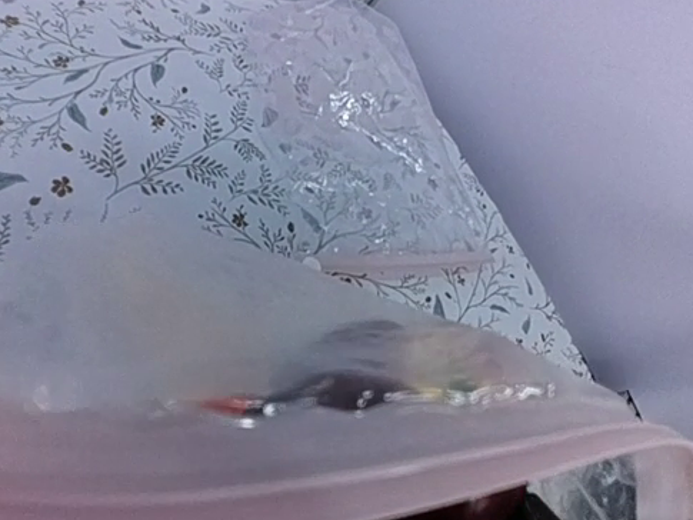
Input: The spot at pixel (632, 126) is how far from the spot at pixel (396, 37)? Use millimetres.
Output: 373 millimetres
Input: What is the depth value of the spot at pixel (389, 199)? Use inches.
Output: 19.8 inches
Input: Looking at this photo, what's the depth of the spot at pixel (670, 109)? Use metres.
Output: 0.480 metres
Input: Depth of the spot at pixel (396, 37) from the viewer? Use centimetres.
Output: 69.7 centimetres
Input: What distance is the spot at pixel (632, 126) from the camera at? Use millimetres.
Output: 521 millimetres
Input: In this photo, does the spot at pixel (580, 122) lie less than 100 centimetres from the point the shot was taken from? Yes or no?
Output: yes
